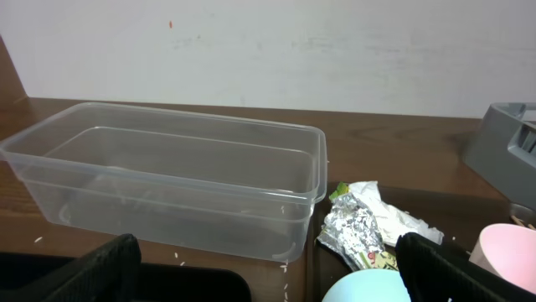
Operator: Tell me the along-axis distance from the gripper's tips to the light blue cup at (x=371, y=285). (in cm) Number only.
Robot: 7.8
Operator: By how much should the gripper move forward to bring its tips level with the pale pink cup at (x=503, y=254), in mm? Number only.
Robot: 80
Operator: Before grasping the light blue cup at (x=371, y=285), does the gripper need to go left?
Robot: No
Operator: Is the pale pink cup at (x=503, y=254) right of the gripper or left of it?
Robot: right
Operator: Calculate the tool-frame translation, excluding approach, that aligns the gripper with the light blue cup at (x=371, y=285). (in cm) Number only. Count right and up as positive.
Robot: 8.3, -12.2
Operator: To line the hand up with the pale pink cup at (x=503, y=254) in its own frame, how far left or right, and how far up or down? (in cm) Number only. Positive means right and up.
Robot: 17.9, -8.9
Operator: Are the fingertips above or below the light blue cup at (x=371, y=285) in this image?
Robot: Above
